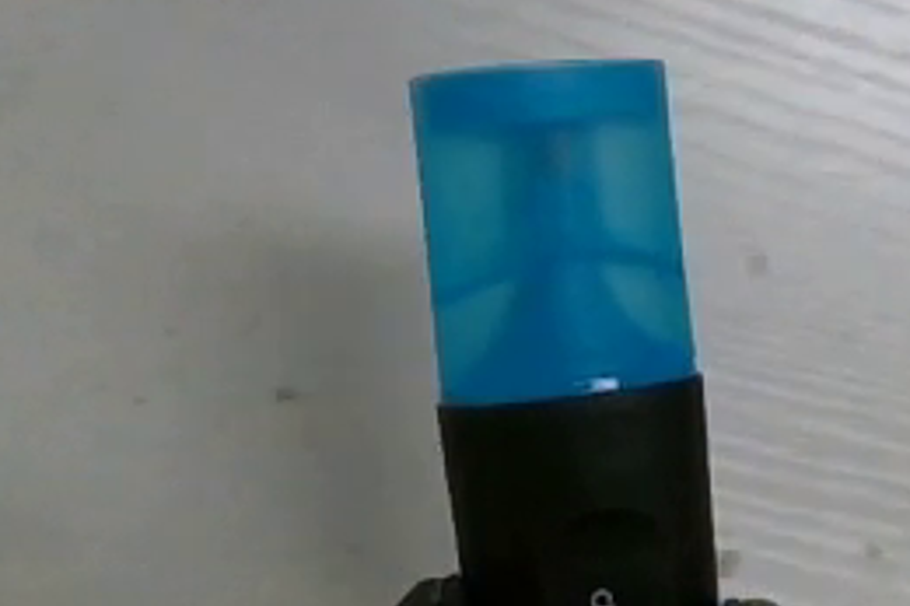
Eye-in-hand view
Width of the blue cap at (551, 173) please.
=> ~0.024m
How far is the blue cap at (551, 173) from me, looking through this camera?
=> ~0.130m
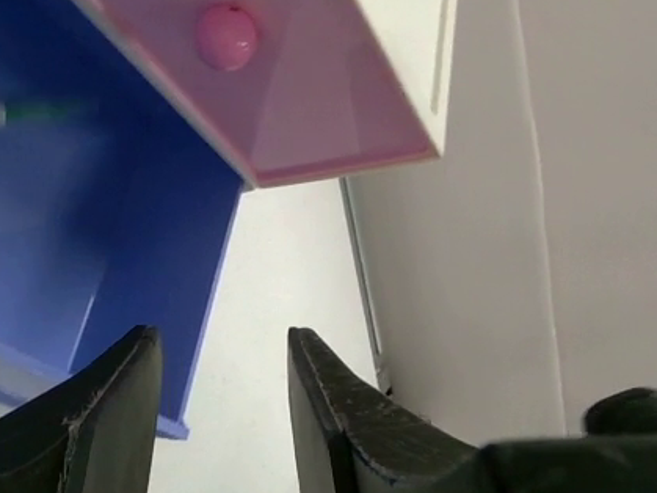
Width of the pink knob at (228, 30) please.
=> ~0.018m
How far is the pink knob at (228, 30) from me, looking through this camera?
=> ~0.180m
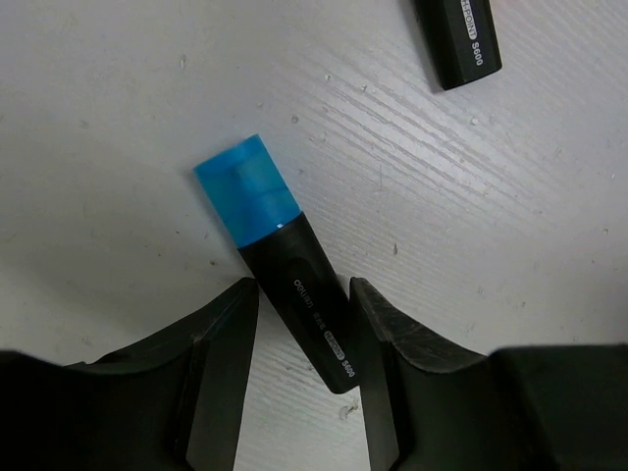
How far is the blue cap at (245, 186) from me, looking through this camera?
=> ~0.131m
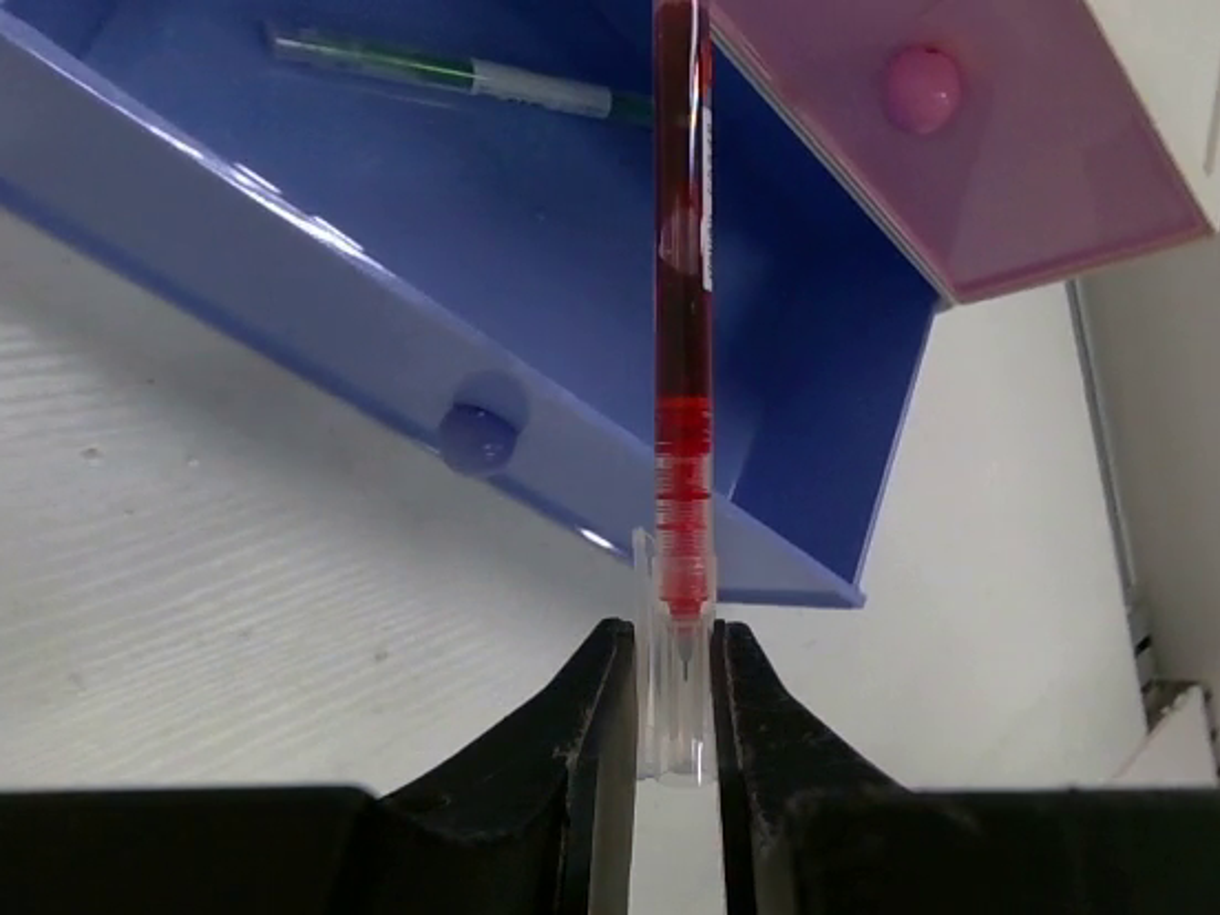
How far is the blue drawer at (445, 264) from me, looking through this camera?
=> ~0.249m
